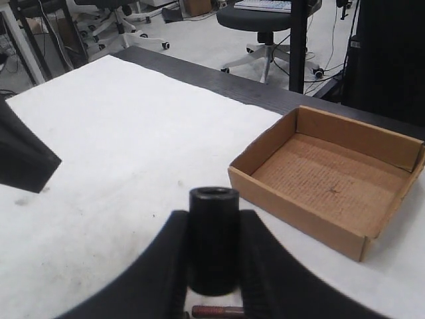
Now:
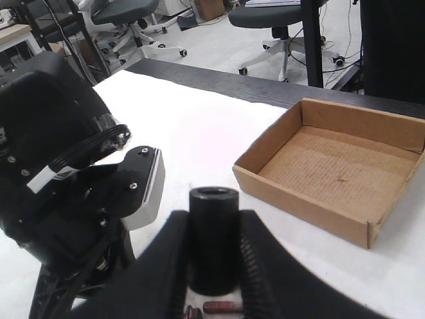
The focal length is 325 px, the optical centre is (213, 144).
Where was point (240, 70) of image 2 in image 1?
[222, 70]
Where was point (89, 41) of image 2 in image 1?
[69, 21]
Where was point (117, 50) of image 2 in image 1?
[97, 34]
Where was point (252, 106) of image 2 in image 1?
[244, 108]
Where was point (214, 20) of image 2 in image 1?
[200, 16]
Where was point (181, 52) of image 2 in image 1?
[164, 44]
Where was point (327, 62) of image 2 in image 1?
[306, 73]
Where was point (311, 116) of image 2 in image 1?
[306, 124]
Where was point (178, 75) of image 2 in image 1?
[169, 67]
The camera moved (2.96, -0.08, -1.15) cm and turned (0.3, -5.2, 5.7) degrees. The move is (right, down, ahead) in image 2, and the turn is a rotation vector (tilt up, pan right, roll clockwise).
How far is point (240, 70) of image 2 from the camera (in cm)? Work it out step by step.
In image 1: (222, 70)
Lens distortion: small
With the camera's turn undone = (222, 70) rotated by (-0.3, 5.2, -5.7) degrees = (244, 69)
Disparity in x = 244 - 240 = 4 px, too small to triangulate
Depth ≈ 217.3 cm
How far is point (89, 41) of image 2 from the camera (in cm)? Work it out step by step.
In image 1: (69, 21)
Lens distortion: small
With the camera's turn undone = (69, 21) rotated by (-0.3, 5.2, -5.7) degrees = (92, 40)
Disparity in x = 92 - 89 = 3 px, too small to triangulate
Depth ≈ 206.3 cm
